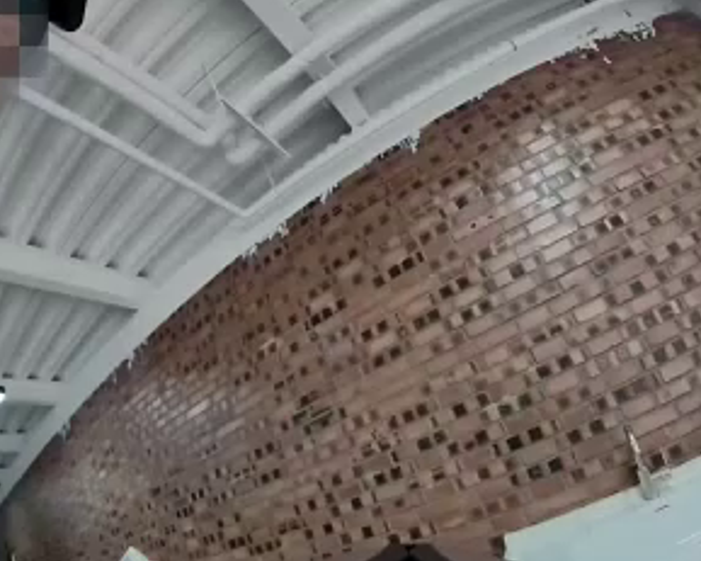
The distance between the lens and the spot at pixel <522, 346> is 1179 mm.
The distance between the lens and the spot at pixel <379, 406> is 1388 mm.
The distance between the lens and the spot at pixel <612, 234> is 1131 mm.
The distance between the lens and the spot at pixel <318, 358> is 1600 mm.
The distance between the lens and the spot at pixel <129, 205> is 2068 mm.
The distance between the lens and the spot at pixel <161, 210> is 2207 mm.
